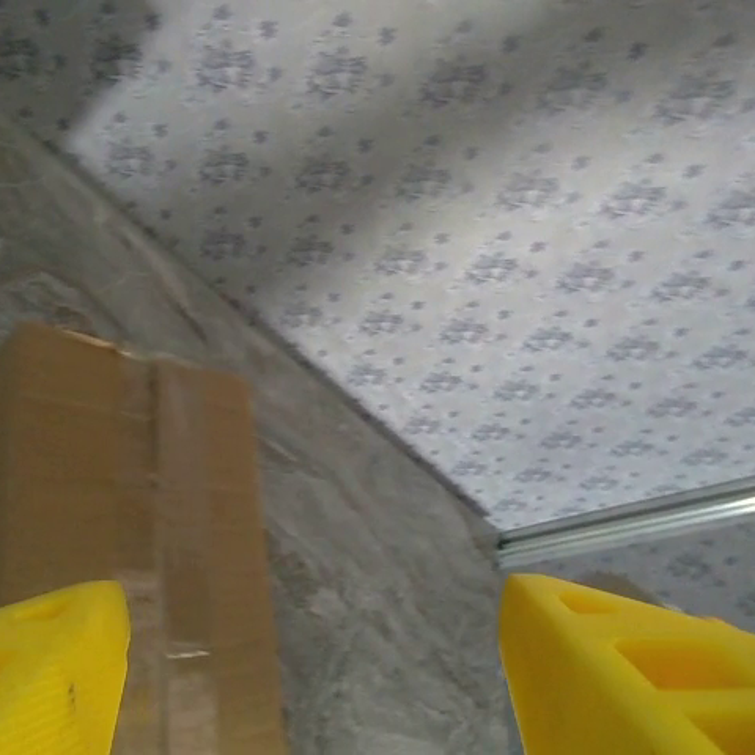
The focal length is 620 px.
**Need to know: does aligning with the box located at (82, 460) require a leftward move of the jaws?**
Yes.

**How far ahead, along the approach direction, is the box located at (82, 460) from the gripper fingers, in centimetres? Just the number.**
15.6

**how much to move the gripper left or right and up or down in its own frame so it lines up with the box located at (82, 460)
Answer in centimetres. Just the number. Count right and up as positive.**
[-9.8, -7.5]

